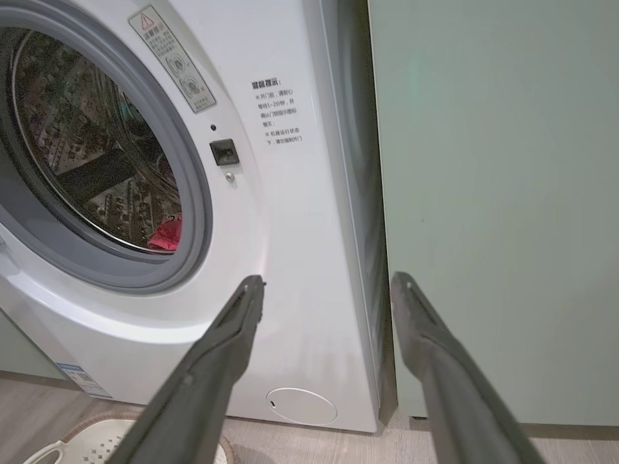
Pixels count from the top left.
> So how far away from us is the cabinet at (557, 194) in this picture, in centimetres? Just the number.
23
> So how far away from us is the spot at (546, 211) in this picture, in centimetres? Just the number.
24
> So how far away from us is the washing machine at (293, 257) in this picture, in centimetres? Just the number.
32
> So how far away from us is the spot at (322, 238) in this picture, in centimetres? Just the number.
30
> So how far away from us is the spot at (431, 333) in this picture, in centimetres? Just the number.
8
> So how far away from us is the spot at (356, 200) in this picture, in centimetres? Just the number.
30
